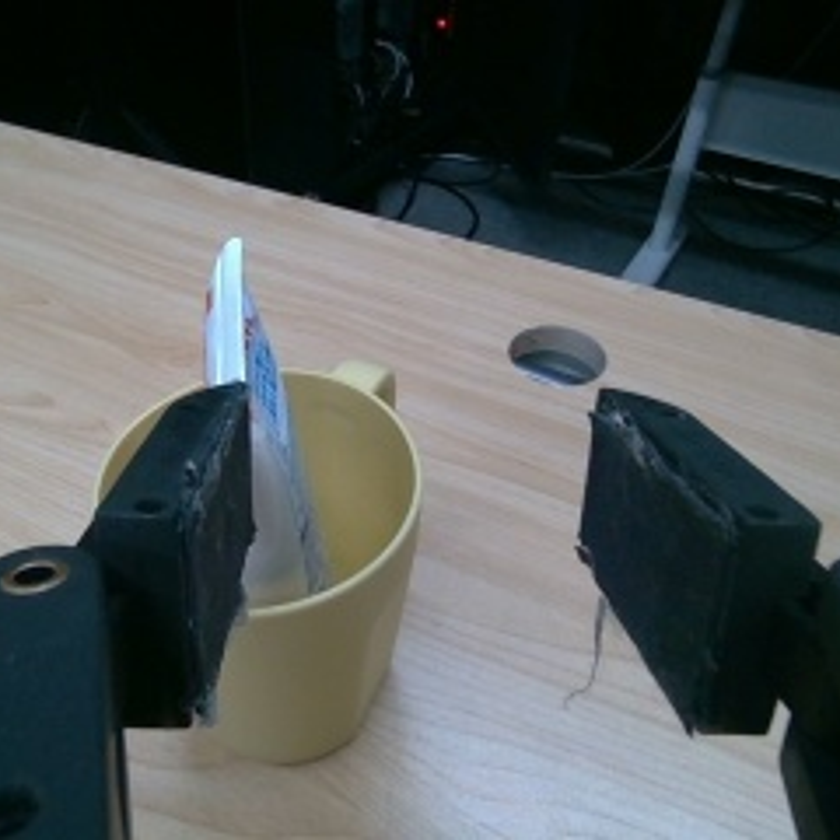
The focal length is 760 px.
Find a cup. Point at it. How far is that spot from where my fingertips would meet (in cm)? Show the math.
Where the fingertips would meet: pixel (419, 464), depth ~ 11.2 cm
Cup: pixel (313, 645), depth ~ 18.6 cm
Ahead = object depth - fingertip depth = 18.6 - 11.2 = 7.4 cm
Right of the fingertips ~ -2.0 cm
Down from the fingertips ~ 4.9 cm
Distance = sqrt(ahead**2 + right**2 + down**2) = sqrt(7.4**2 + (-2.0)**2 + 4.9**2) = 9.1 cm
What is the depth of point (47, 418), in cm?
36.7
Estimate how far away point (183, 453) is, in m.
0.085
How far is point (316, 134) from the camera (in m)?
1.585
